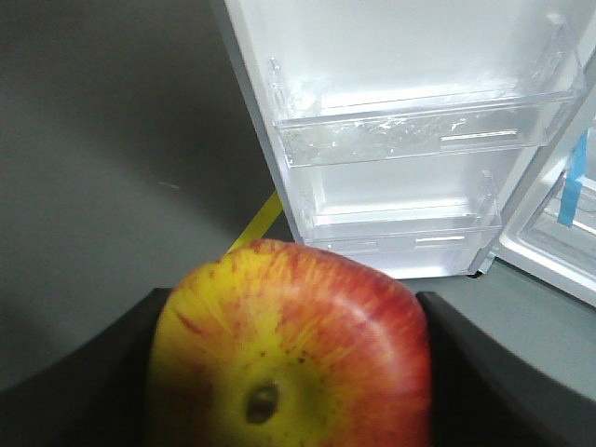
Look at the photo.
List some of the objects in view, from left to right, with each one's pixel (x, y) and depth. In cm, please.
1. yellow tape strip: [271, 209]; 127.9 cm
2. clear plastic drawer: [388, 92]; 50.7 cm
3. white refrigerator: [403, 140]; 47.6 cm
4. clear plastic drawer: [422, 216]; 72.9 cm
5. blue tape strip: [572, 191]; 82.1 cm

